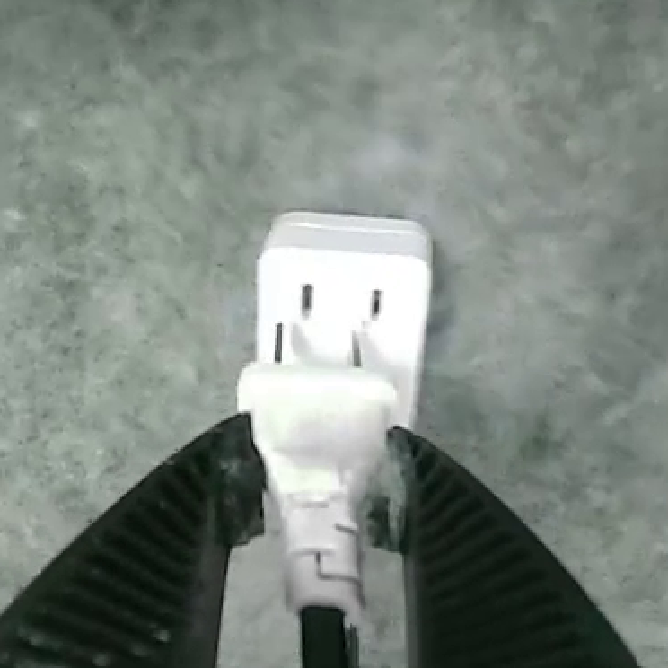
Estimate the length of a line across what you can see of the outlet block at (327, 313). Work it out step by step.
Actual span ≈ 2.9 cm
Opposite edges: (258, 306), (425, 325)
Span in the image = √((425 - 258)² + (325 - 306)²) = 168 px
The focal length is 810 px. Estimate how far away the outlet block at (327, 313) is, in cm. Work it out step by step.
Depth = focal length × actual span / span in the image = 810 × 2.9 / 168 = 14.0 cm
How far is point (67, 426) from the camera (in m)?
0.18
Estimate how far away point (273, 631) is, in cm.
21.3
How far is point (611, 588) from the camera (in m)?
0.21
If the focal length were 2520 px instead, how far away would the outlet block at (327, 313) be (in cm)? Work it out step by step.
Depth = focal length × actual span / span in the image = 2520 × 2.9 / 168 = 43.5 cm
